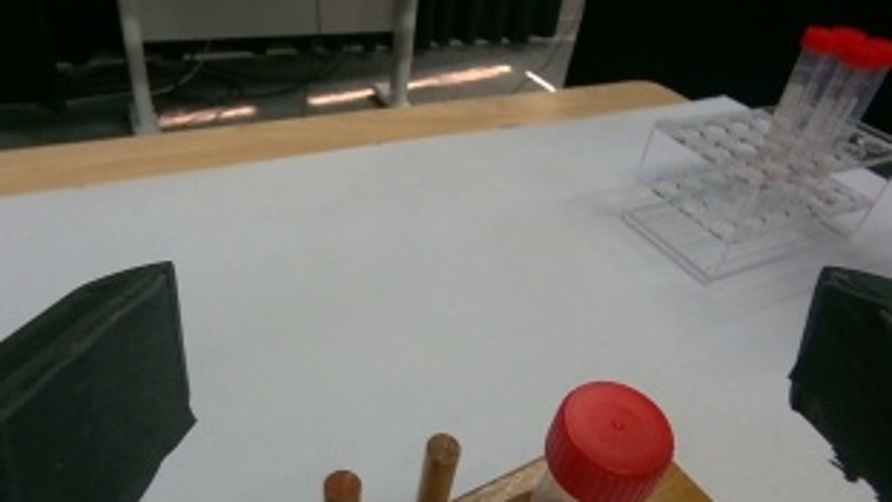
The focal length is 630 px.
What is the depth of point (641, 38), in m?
1.44
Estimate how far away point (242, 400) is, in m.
0.27
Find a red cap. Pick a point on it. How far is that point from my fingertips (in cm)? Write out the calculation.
Where the fingertips would meet: at (483, 306), depth ~ 11.4 cm
Red cap: at (609, 443), depth ~ 10.9 cm
Forward = object depth - fingertip depth = 10.9 - 11.4 = -0.5 cm
Right of the fingertips ~ 2.2 cm
Down from the fingertips ~ 2.4 cm
Total distance = sqrt(forward**2 + right**2 + down**2) = sqrt((-0.5)**2 + 2.2**2 + 2.4**2) = 3.3 cm
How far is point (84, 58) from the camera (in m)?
1.97
